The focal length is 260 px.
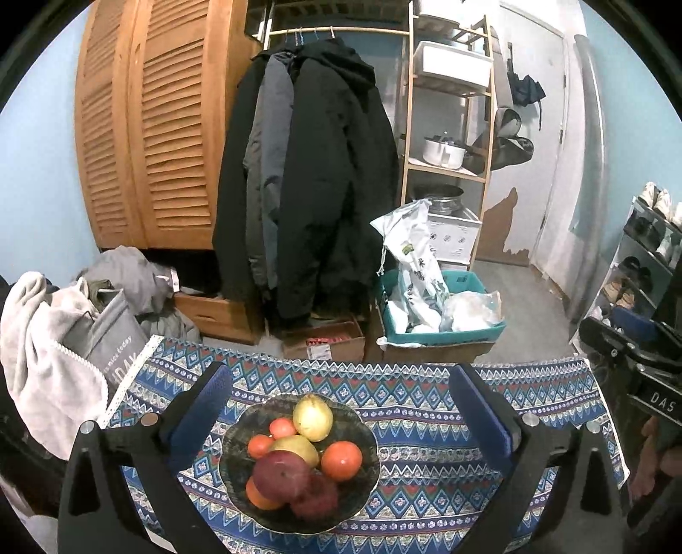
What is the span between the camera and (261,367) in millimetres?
489

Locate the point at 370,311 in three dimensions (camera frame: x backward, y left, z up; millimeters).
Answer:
(-839, -101, -77)

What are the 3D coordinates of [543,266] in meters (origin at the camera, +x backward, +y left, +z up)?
(-1.553, -1.568, 0.162)

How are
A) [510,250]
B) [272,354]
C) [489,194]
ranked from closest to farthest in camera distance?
[272,354] → [489,194] → [510,250]

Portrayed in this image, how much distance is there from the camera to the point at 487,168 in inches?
27.57

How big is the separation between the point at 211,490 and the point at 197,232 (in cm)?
70.9

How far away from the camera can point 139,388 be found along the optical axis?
0.390 metres

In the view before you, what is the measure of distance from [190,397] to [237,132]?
0.661 meters

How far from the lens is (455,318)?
67.1 centimetres

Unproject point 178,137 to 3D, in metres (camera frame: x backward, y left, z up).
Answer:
(-0.551, 0.460, 0.431)

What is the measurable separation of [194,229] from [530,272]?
214.8 cm

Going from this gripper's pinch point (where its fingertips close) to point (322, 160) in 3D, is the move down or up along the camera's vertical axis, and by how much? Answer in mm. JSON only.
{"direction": "up", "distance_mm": 322}

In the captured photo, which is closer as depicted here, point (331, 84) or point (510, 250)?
point (331, 84)

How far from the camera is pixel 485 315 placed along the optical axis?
665 mm

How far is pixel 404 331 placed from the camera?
673 mm

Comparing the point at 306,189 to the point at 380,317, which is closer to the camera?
the point at 306,189

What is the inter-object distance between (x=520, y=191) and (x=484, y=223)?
14.87 inches

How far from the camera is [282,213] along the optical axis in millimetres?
572

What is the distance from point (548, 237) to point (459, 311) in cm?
152.7

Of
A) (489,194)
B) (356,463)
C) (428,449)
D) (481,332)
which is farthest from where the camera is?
(489,194)

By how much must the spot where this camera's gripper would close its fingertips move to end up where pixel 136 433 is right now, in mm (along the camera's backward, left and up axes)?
(76, 64, -11)

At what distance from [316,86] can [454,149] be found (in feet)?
1.599

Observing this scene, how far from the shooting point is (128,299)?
2.063ft

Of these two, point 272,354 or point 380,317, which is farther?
point 272,354

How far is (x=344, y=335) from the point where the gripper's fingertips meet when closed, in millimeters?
805

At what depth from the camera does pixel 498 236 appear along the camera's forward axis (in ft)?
5.310

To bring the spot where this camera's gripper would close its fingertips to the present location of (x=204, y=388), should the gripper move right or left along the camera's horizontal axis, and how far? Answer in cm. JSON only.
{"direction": "left", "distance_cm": 5.0}
